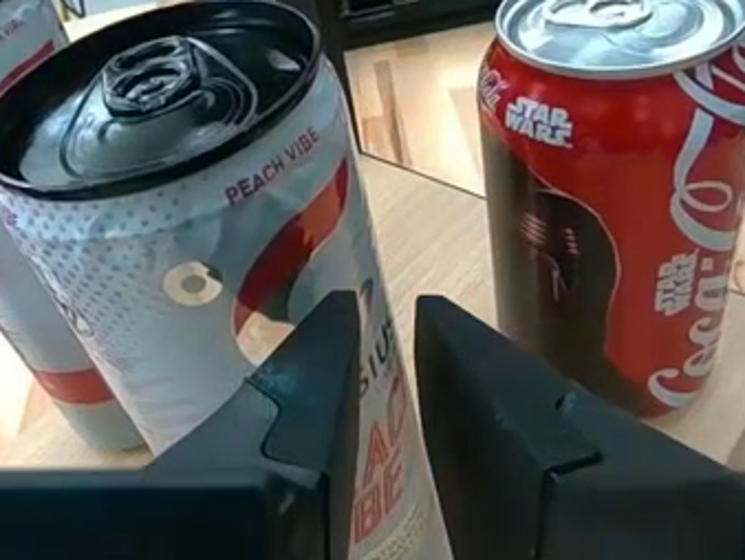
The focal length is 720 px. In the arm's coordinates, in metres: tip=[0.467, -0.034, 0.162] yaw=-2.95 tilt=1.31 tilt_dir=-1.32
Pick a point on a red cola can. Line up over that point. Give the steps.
Red cola can: at (620, 82)
Where the gripper would land: below the image
Error right in the image ≈ 0.052 m
Error up in the image ≈ 0.055 m
Image right, in the arm's axes = (cos(yaw), sin(yaw)) = (cos(-2.95), sin(-2.95)) = (-0.982, -0.190)
Image up, in the arm's axes = (-sin(yaw), cos(yaw)) = (0.190, -0.982)
Move = error right × image right + error up × image up = 0.052 × (-0.982, -0.190) + 0.055 × (0.190, -0.982) = (-0.041, -0.064) m
New position = tip + move = (0.467, -0.034) + (-0.041, -0.064) = (0.426, -0.098) m
Distance to move = √((-0.041)² + (-0.064)²) = 0.076 m
Lined up to begin with (within 0.02 m)? 0.076 ≥ 0.02, so no
